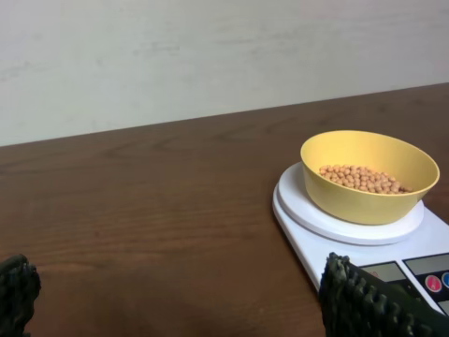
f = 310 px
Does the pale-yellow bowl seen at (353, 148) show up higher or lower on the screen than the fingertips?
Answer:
Higher.
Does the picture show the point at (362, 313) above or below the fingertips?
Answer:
Below.
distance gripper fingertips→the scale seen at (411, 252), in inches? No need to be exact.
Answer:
11 inches.
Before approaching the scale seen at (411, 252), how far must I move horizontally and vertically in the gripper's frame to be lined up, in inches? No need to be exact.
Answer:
Right: 8 inches, down: 4 inches.
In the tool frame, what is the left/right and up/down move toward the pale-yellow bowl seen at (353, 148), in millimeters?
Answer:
Right: 190 millimeters, down: 54 millimeters.
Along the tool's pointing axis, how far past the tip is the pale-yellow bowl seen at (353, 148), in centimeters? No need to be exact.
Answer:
24 centimeters.
